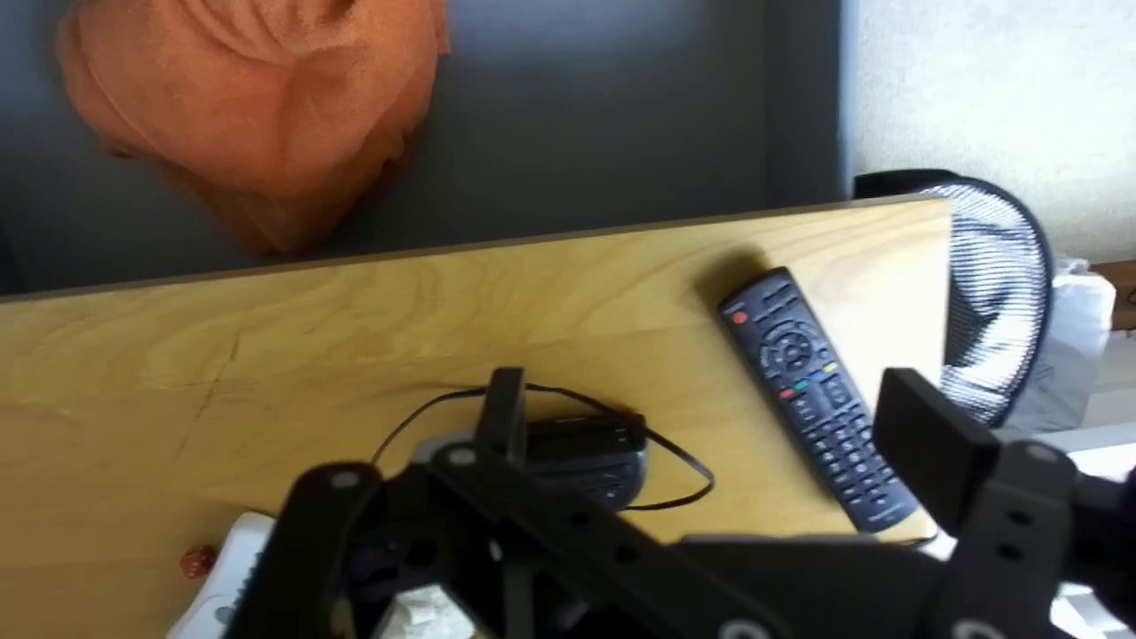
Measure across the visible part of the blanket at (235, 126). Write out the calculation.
Real size ~ 25.7 cm
Opposite edges: (90, 126), (416, 126)
Apparent size = 416 - 90 = 326 px
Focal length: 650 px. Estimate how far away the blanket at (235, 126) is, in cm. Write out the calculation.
Distance = focal length * real size / apparent size = 650 * 25.7 / 326 = 51.2 cm
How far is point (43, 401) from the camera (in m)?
0.422
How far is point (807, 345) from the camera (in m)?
0.421
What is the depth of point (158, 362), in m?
0.419
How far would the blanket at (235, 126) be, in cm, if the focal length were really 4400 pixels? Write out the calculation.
Distance = focal length * real size / apparent size = 4400 * 25.7 / 326 = 346.9 cm
